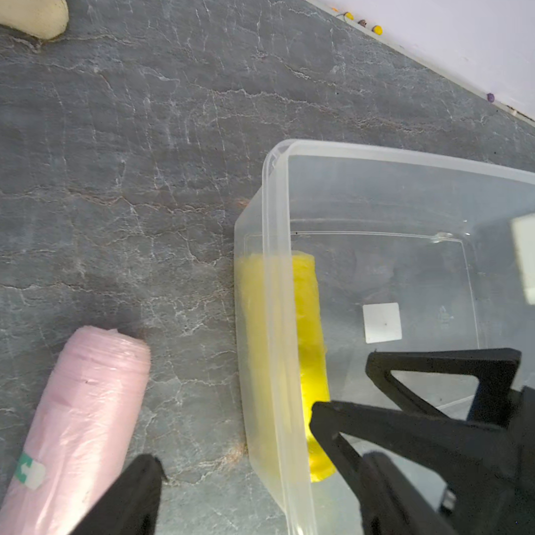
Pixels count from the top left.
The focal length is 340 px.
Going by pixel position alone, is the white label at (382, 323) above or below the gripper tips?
Above.
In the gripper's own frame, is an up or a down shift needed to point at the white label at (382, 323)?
Down.
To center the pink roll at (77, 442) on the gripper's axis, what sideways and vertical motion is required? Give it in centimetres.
Left by 8 centimetres / down by 4 centimetres.
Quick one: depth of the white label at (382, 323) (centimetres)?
29 centimetres.
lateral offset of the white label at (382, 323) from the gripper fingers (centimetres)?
Right by 11 centimetres.
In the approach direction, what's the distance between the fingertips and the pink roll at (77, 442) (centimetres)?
4 centimetres.
